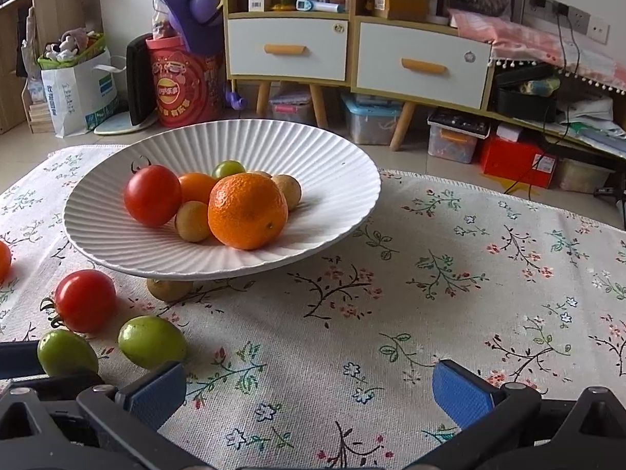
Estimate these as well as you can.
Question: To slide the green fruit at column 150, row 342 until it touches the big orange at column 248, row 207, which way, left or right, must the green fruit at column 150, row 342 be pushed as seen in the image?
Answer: right

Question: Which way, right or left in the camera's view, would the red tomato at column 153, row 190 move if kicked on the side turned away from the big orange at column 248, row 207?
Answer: right

